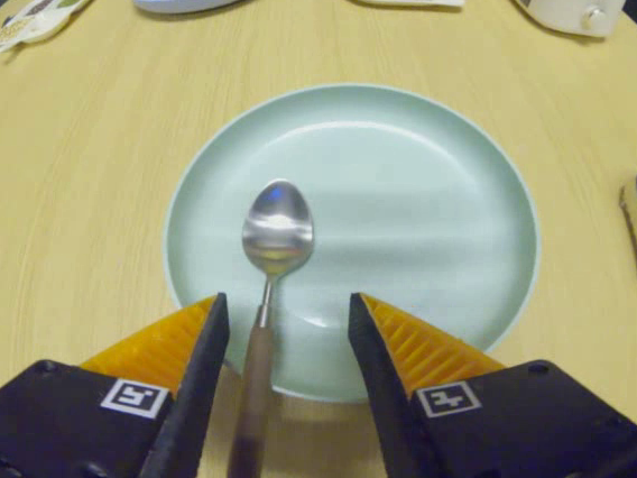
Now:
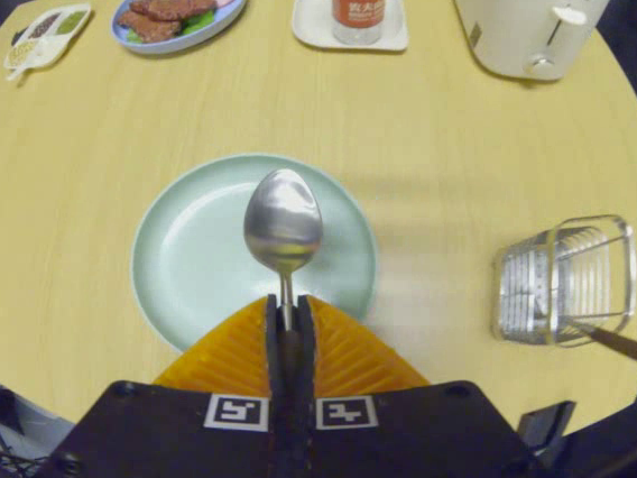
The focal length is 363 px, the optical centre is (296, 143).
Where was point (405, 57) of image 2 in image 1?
[461, 15]
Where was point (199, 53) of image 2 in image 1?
[233, 11]
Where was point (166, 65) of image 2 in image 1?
[194, 24]
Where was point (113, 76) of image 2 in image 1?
[127, 40]
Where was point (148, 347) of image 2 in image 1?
hidden
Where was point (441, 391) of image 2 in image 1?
on the gripper
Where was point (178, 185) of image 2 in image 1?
[239, 129]
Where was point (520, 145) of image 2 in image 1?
[597, 90]
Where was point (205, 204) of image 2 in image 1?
[275, 159]
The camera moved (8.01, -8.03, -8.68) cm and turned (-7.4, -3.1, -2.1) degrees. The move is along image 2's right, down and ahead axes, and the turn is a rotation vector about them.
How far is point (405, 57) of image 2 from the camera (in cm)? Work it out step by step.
Same point in image 1: (461, 15)
Lens distortion: too large to triangulate
Depth by eye ~ 39.0 cm
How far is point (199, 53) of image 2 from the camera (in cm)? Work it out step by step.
Same point in image 1: (233, 11)
Lens distortion: too large to triangulate
Depth by eye ~ 43.0 cm
